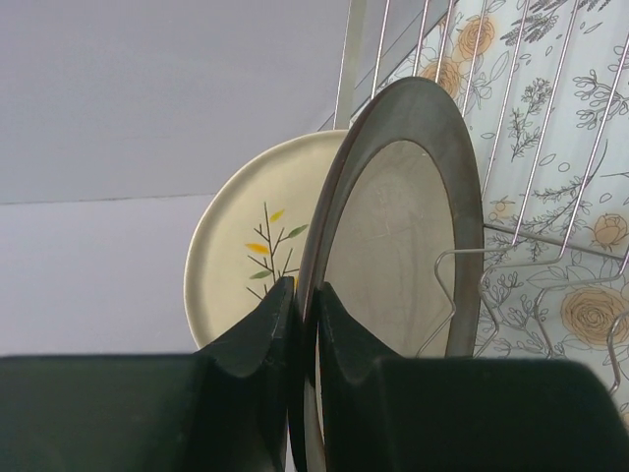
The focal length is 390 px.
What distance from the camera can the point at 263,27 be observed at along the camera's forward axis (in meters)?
0.29

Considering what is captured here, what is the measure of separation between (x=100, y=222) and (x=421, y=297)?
336 millimetres

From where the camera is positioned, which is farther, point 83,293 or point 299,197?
point 83,293

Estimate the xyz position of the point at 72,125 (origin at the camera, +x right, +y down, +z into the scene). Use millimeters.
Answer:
(-191, -93, 311)

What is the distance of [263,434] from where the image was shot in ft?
0.21

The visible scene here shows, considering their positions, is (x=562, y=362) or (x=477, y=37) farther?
(x=477, y=37)

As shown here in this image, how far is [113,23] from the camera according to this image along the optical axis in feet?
0.82

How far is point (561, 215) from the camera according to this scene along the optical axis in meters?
0.25

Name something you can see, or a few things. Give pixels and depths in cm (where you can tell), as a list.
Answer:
- dark-rimmed plate (403,246): 20.3 cm
- cream sprig plate (245,246)

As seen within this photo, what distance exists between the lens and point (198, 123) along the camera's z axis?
0.37 meters

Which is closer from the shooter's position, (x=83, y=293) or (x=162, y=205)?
(x=83, y=293)

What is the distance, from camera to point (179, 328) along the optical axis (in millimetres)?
392

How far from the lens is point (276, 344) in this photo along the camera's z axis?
8.5 centimetres

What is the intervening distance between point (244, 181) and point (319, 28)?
0.15 m

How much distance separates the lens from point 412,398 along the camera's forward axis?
3.1cm

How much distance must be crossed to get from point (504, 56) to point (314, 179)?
162 millimetres

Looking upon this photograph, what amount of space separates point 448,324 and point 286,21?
0.836 feet

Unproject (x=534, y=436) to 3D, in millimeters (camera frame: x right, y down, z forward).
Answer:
(18, 15, 29)
